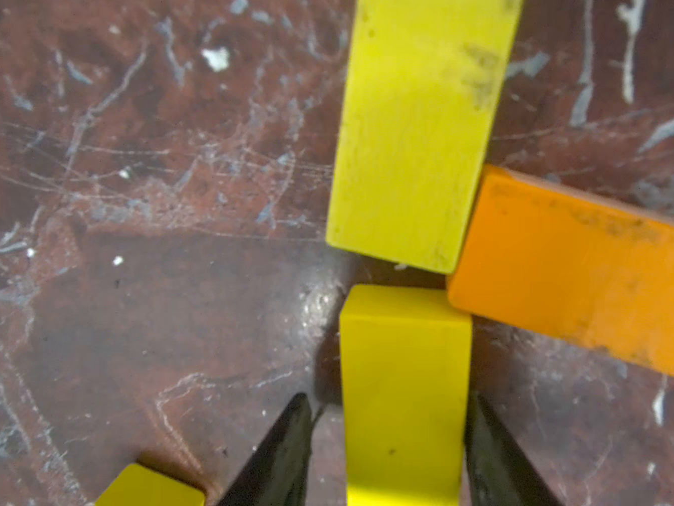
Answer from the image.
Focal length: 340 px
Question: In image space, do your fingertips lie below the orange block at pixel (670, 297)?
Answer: Yes.

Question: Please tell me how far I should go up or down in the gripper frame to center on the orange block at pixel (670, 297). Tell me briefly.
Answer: Just 4.4 centimeters up.

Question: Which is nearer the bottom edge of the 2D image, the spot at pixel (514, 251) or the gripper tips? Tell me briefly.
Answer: The gripper tips are closer to the bottom edge than the spot at pixel (514, 251).

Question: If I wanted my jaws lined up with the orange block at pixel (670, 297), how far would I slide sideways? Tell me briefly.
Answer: 5.6 centimeters to the right, approximately.

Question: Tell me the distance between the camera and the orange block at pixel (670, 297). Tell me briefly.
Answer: Depth: 6.7 centimeters.

